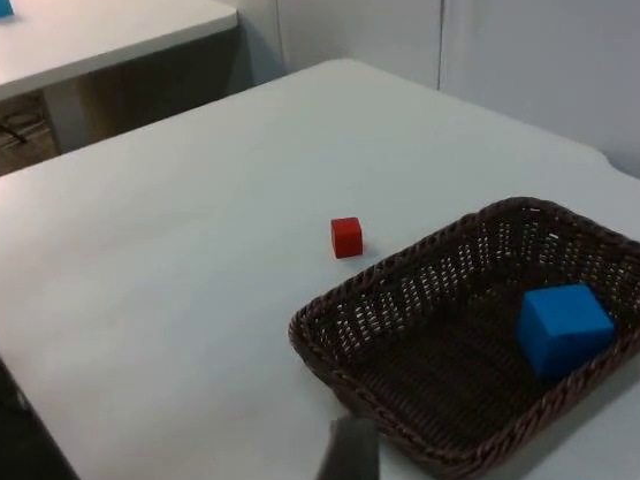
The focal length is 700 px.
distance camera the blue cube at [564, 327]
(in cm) About 52.6cm.
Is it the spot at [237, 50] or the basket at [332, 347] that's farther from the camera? The spot at [237, 50].
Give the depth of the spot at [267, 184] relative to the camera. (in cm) Its depth is about 85.7cm.
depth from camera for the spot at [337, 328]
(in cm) Around 56.2cm.
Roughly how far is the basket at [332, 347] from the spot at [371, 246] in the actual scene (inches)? About 7.9in, straight-line.
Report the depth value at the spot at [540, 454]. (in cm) Estimated at 50.8cm.
